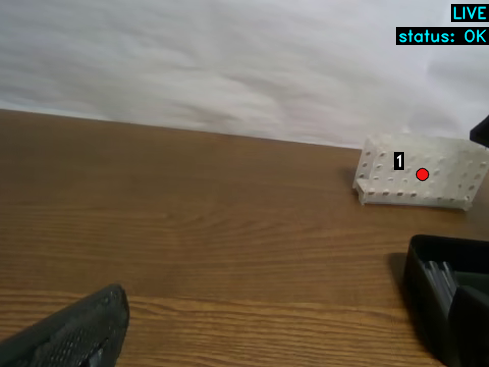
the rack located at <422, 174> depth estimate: 46.8 cm
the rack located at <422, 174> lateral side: right
